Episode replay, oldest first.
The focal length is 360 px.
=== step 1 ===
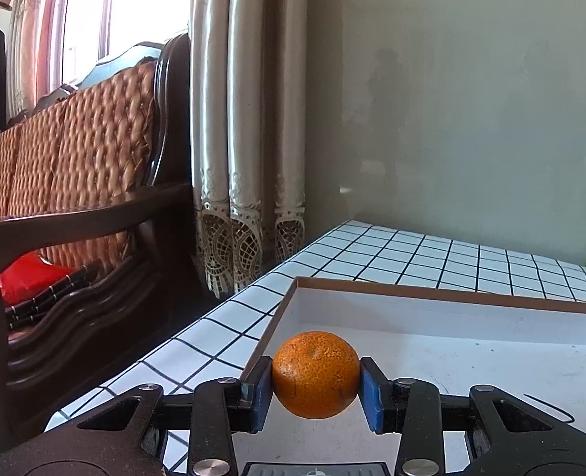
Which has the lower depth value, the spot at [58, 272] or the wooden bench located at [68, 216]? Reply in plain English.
Of the spot at [58, 272] and the wooden bench located at [68, 216], the lower depth value goes to the wooden bench located at [68, 216].
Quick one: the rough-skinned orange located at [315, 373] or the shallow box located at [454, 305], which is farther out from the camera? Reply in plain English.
Of the shallow box located at [454, 305] and the rough-skinned orange located at [315, 373], the more distant from the viewpoint is the shallow box.
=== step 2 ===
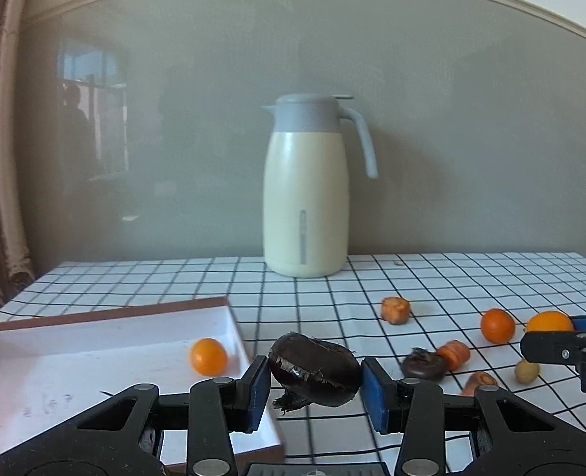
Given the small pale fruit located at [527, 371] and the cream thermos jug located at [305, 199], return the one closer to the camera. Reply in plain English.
Between the small pale fruit located at [527, 371] and the cream thermos jug located at [305, 199], the one more in the foreground is the small pale fruit.
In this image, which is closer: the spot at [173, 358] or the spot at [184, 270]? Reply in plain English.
In the comparison between the spot at [173, 358] and the spot at [184, 270], the closer to the camera is the spot at [173, 358].
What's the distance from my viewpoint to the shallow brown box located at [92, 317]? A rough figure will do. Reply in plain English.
In this image, the depth of the shallow brown box located at [92, 317] is roughly 330 mm.
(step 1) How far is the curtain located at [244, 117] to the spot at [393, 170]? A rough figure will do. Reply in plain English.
The real-world distance between the curtain located at [244, 117] and the spot at [393, 170] is approximately 276 mm.
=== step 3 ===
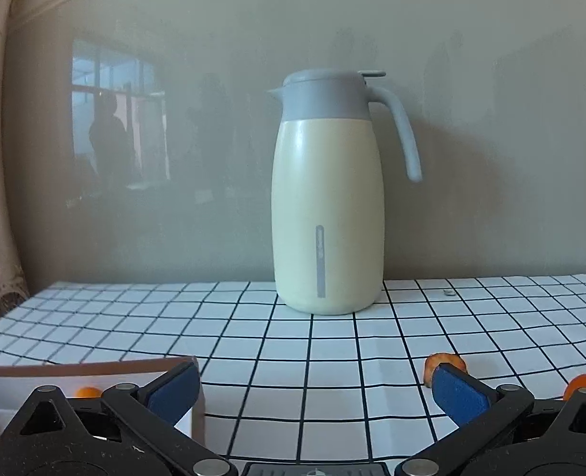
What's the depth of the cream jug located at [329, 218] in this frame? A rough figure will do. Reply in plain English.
The range from the camera to the cream jug located at [329, 218] is 370 mm.
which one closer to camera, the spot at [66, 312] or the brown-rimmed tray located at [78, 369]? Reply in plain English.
Of the spot at [66, 312] and the brown-rimmed tray located at [78, 369], the shallower in depth is the brown-rimmed tray located at [78, 369].
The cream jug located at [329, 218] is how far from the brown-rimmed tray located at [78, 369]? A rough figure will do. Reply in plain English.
The straight-line distance between the brown-rimmed tray located at [78, 369] and the cream jug located at [329, 218] is 277 mm.
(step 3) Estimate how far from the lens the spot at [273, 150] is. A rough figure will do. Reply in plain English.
Seen from the camera, the spot at [273, 150] lies at a depth of 494 mm.
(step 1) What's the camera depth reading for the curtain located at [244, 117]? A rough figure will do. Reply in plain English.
The depth of the curtain located at [244, 117] is 568 mm.
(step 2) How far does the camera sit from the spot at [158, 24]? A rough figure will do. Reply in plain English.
The photo places the spot at [158, 24] at a depth of 555 mm.
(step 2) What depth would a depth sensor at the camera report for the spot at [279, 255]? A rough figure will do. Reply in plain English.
The camera sees the spot at [279, 255] at a depth of 540 mm.
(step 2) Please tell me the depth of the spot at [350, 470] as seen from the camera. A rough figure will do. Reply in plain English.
The range from the camera to the spot at [350, 470] is 56 mm.
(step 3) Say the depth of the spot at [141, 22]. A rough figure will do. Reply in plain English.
The spot at [141, 22] sits 468 mm from the camera.
